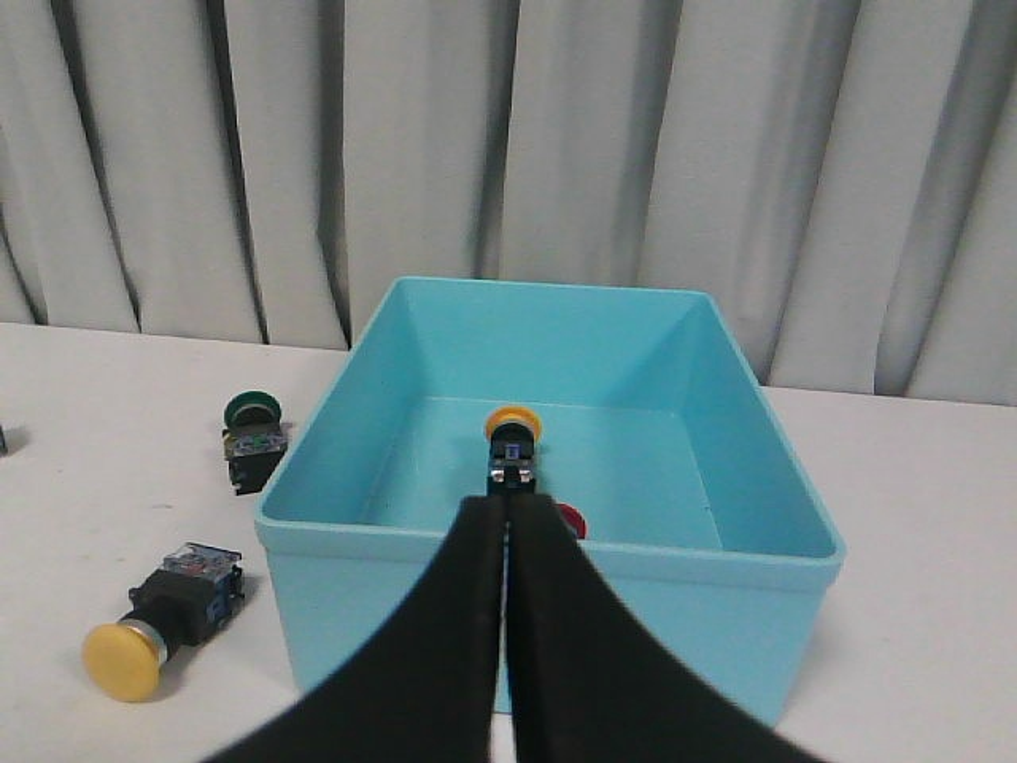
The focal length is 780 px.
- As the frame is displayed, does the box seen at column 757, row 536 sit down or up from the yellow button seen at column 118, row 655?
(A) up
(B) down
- A
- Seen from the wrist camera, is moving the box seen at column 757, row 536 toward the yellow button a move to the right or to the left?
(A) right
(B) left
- B
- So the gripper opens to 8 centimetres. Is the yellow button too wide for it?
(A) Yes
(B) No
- B
